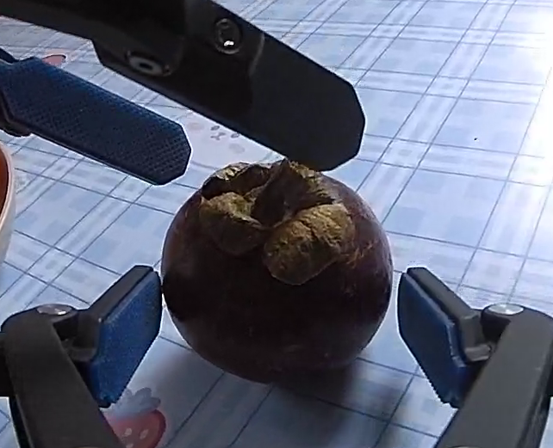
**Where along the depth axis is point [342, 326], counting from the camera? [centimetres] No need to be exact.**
13

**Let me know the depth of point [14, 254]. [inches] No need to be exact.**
10

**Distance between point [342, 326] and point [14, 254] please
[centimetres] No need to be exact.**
17

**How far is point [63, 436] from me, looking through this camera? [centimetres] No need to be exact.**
7

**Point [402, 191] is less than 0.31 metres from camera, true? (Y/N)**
Y.

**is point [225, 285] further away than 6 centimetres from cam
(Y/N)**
Y.

